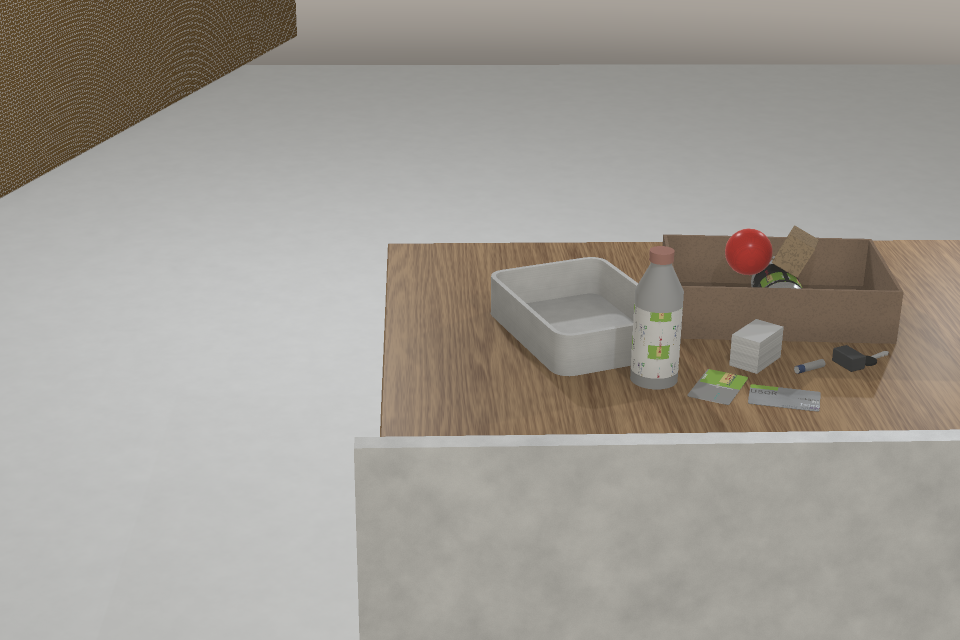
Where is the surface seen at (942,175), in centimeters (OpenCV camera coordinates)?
(159.7, -49.9, 496.5)

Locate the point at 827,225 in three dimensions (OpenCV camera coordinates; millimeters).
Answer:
(1085, -295, 4490)

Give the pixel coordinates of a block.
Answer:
(849,358)

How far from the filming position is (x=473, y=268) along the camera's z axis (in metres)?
2.159

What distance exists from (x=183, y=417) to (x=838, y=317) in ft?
5.900

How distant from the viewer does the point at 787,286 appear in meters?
1.931

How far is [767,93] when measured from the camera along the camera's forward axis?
5.950 meters

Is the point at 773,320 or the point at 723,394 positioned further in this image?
the point at 773,320

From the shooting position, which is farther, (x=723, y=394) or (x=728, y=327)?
(x=728, y=327)

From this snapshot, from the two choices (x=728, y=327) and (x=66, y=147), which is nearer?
(x=728, y=327)

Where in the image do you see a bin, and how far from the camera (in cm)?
(569, 310), 200.9 cm

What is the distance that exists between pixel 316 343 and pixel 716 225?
146.4cm

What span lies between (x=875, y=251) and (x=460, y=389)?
659mm

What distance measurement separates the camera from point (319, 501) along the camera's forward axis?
294.3cm

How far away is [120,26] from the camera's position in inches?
206.68

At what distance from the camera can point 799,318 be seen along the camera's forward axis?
191.5 cm

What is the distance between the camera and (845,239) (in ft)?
6.805

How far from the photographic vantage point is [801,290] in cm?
189.9

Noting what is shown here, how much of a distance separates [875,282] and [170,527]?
150.2cm
